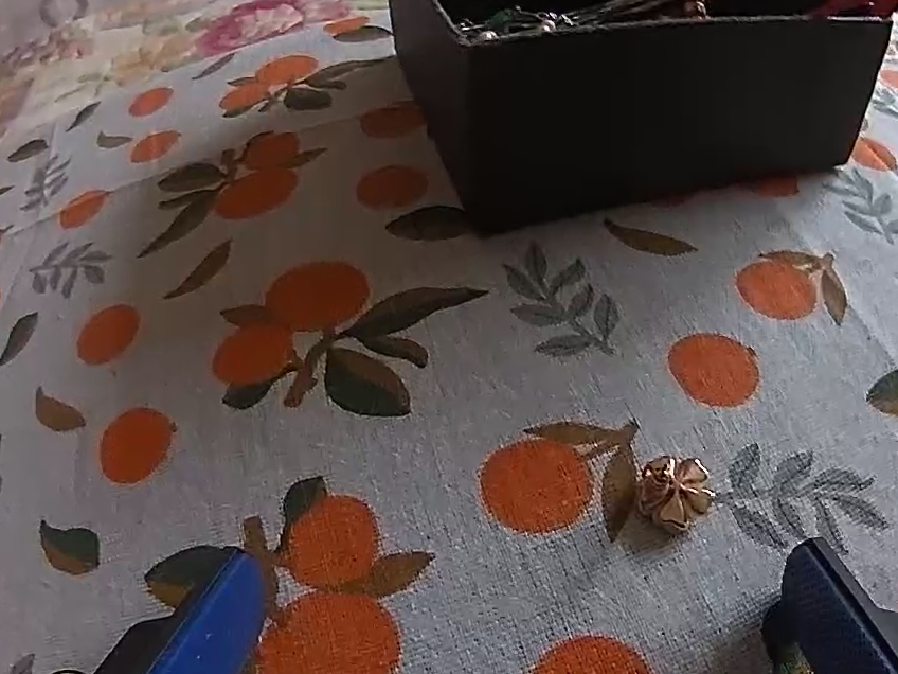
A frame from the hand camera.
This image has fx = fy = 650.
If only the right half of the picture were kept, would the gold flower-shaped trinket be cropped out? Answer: no
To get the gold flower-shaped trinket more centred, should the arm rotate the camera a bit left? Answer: no
